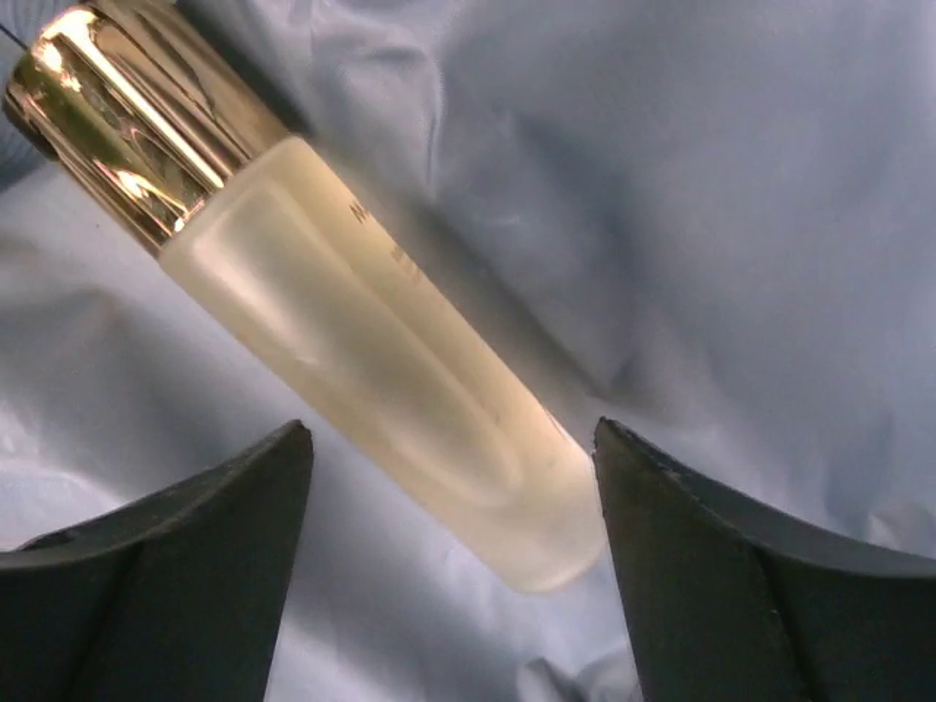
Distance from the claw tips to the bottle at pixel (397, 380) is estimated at 3.0 centimeters.
